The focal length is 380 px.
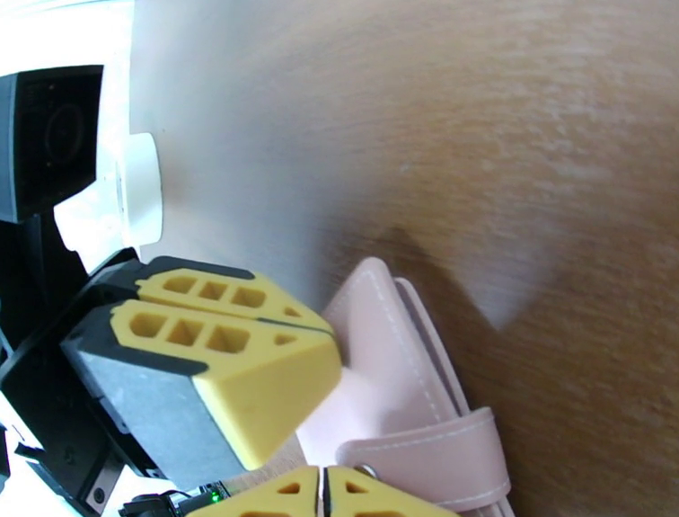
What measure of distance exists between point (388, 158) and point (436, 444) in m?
0.070

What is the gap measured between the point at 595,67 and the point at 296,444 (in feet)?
0.660

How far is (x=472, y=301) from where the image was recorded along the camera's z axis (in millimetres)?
84

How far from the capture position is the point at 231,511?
0.061 metres

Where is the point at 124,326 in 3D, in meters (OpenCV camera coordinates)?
(-0.056, 0.017, 0.086)

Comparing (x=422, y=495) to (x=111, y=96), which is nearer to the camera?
(x=422, y=495)

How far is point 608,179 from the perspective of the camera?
5.3 centimetres

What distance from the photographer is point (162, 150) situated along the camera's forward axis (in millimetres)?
298

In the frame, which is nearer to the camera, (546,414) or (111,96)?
(546,414)

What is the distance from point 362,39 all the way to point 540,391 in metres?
0.100

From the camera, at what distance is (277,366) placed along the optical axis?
0.084m

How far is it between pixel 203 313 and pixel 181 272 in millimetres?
26

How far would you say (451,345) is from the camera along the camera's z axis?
0.091 metres

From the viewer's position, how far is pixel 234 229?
189 millimetres

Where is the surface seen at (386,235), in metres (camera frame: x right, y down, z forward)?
(0.013, -0.006, 0.102)

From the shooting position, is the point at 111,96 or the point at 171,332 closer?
the point at 171,332

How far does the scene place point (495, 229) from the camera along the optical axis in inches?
2.96

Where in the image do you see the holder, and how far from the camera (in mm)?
(386, 387), 90 mm
